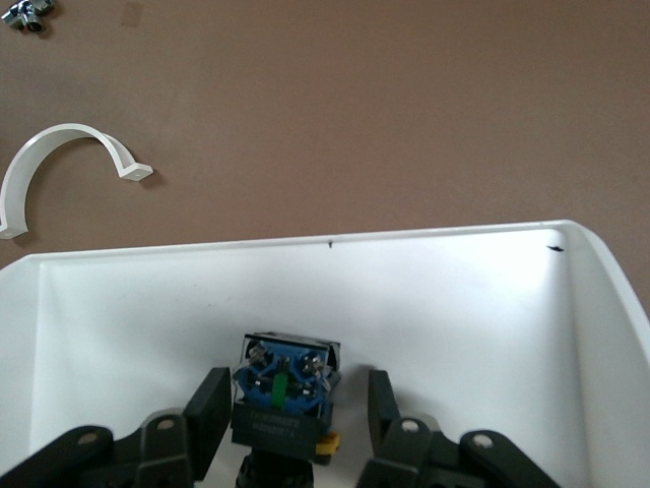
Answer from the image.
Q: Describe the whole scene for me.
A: A black two-fingered gripper reaches over a white plastic bin, with a small clear-cased part with blue and green pieces between its fingers. The bin sits on a plain brown surface. A white curved piece and a small shiny metal fitting lie on that surface beyond the bin.
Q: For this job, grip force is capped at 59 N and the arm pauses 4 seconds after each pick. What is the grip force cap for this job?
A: 59 N
Q: I want to know how far the point @ column 280, row 390 is from the camera.
A: 14.4 centimeters
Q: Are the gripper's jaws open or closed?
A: Open
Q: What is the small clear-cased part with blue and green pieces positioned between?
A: The two black gripper fingers
